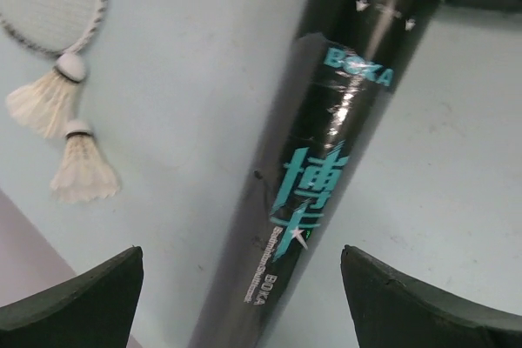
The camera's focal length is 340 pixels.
(1) Report fingertip-to-black tube at pixel [339, 84] range.
Solution: about 9.6 cm
(2) In the direction the fingers point, how far is the shuttlecock at pixel [43, 104] ahead of the jaws?
Solution: about 21.4 cm
(3) Where's the shuttlecock at pixel [43, 104] relative to the claw, left or right?
Solution: left
